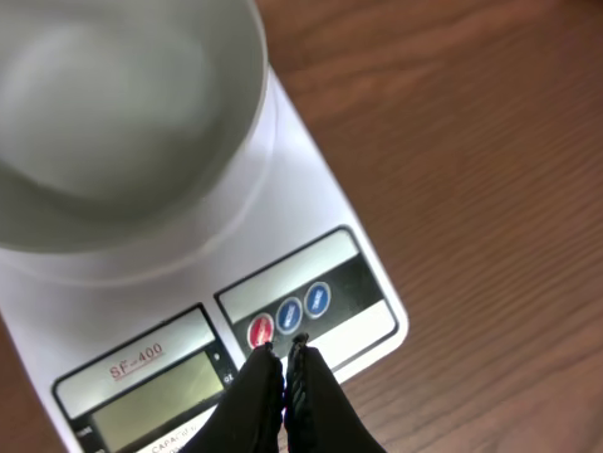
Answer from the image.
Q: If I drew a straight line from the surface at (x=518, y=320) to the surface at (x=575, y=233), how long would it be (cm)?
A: 6.1 cm
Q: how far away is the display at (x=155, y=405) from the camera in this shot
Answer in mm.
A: 166 mm
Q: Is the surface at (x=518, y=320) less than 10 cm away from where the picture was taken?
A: No
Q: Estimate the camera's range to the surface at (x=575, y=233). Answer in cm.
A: 22.8 cm
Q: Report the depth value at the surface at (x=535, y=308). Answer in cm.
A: 21.6 cm
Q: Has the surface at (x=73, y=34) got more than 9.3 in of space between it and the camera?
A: No
